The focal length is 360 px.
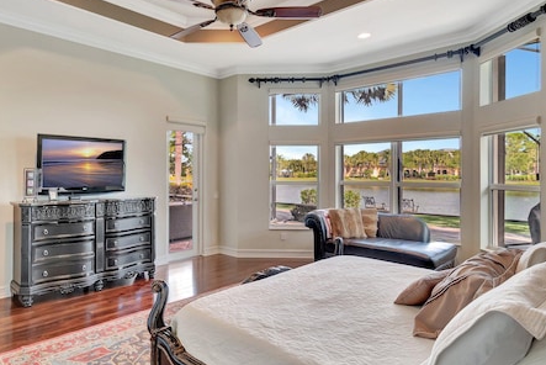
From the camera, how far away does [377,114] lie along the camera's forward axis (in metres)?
5.72

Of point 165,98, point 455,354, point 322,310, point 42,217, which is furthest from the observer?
point 165,98

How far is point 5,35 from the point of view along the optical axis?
3526mm

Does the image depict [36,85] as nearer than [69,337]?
No

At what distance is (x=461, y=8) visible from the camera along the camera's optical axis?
410 centimetres

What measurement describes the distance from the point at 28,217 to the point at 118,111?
186cm

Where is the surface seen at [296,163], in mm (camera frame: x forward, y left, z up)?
(6137, -359, 325)

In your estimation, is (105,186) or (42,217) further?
(105,186)

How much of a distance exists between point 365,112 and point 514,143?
199 centimetres

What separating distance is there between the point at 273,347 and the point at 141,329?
1.98 m

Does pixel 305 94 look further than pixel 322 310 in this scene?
Yes

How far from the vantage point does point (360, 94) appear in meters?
5.87

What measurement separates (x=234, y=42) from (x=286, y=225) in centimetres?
299

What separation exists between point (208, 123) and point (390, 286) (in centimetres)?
439

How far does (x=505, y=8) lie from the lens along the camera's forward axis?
4.17 meters

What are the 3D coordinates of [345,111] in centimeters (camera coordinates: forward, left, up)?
(598, -114, 115)

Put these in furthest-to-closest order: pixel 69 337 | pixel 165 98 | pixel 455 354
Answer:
pixel 165 98 > pixel 69 337 > pixel 455 354

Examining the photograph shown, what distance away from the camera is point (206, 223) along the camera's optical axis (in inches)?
234

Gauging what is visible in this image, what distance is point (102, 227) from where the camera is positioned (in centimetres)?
398

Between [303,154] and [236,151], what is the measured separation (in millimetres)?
1141

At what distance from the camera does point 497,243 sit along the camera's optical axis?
477 cm

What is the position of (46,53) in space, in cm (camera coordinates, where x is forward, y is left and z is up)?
(386, 265, 150)

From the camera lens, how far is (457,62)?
500cm
